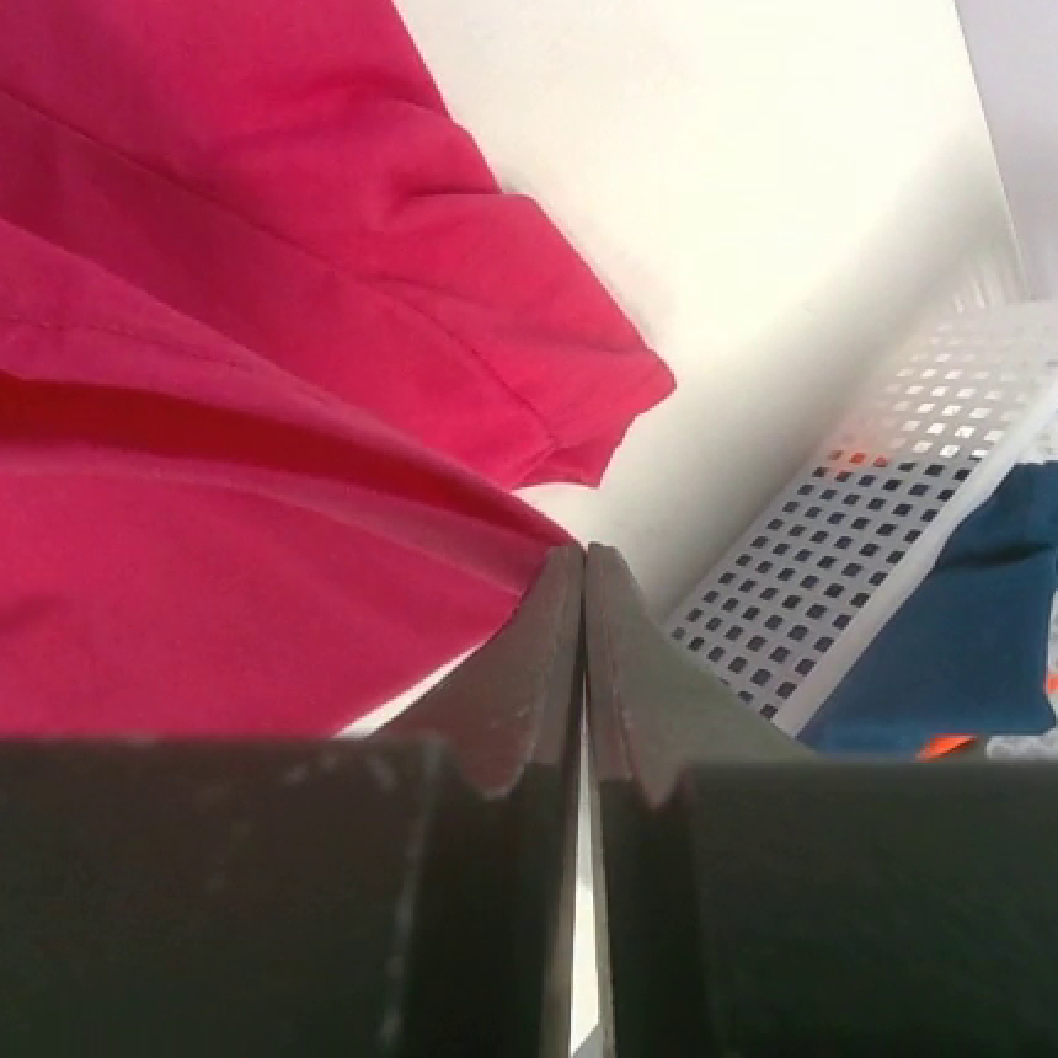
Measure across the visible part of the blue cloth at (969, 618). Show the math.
Real size ~ 4.8 cm
Edge pixels: (923, 582), (1045, 677)
Size in pixels = sqrt((1045 - 923)**2 + (677 - 582)**2) = 155 px
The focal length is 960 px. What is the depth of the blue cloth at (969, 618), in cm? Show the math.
Distance = focal length * real size / size in pixels = 960 * 4.8 / 155 = 29.7 cm
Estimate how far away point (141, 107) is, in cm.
24.1
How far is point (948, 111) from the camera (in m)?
0.43
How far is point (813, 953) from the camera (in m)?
0.03
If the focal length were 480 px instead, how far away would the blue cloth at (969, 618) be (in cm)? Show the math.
Distance = focal length * real size / size in pixels = 480 * 4.8 / 155 = 14.9 cm
